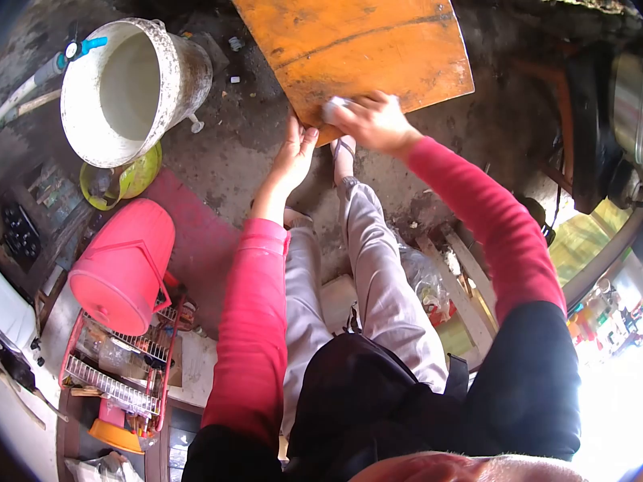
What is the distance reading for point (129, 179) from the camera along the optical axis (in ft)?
1.803

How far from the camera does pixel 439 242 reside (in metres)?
1.196

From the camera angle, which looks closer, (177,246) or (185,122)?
(185,122)

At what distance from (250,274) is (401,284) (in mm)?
352

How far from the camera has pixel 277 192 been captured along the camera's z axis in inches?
13.68

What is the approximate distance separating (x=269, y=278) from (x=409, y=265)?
76.9 centimetres

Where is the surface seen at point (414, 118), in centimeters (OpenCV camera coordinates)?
(33.1, -43.5, 76.2)

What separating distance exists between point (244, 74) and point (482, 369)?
88.2 cm

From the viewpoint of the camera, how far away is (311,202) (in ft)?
3.151

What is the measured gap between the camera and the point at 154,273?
2.226 feet

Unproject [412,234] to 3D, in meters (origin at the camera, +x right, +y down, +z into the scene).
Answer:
(0.433, -0.029, 1.135)

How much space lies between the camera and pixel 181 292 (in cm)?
108.3

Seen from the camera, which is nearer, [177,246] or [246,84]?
[246,84]

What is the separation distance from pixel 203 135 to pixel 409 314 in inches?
32.15

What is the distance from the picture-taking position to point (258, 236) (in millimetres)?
320

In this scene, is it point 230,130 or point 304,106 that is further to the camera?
point 230,130

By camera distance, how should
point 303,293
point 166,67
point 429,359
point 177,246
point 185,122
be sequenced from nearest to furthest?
1. point 166,67
2. point 429,359
3. point 303,293
4. point 185,122
5. point 177,246

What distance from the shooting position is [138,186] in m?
0.604

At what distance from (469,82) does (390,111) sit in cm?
18.1

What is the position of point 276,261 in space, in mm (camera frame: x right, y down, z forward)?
(-60, 27, 327)

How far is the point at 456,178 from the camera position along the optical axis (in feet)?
0.912

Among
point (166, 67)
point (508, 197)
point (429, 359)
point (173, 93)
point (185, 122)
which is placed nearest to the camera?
point (508, 197)

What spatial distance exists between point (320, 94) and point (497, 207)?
29.1 cm
